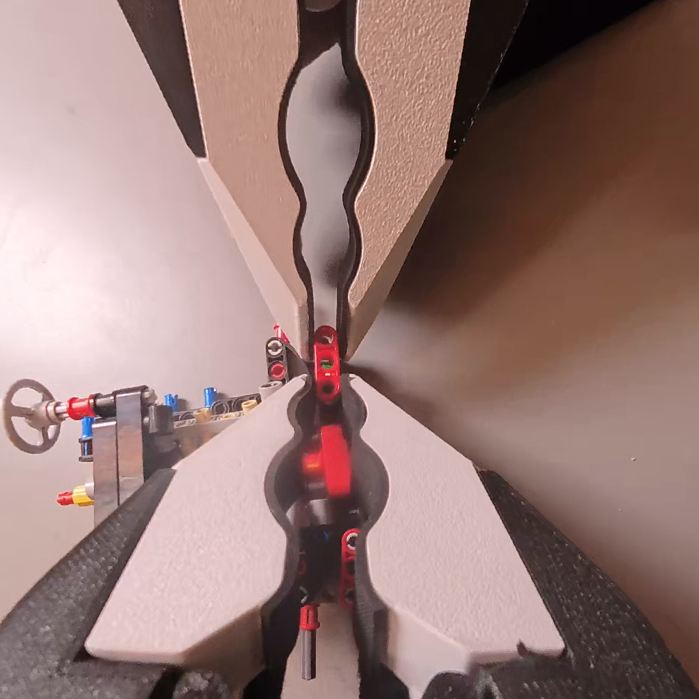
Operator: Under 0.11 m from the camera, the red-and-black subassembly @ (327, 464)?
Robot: no
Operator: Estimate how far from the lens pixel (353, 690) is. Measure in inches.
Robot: Approximately 6.0 in.
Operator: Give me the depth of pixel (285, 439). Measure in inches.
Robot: 4.0 in from the camera.
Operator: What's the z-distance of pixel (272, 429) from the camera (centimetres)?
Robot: Close to 10.5 cm.
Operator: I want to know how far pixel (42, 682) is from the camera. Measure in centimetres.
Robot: Estimated at 5.2 cm.
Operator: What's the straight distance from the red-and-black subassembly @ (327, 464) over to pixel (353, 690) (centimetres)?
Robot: approx 8.5 cm
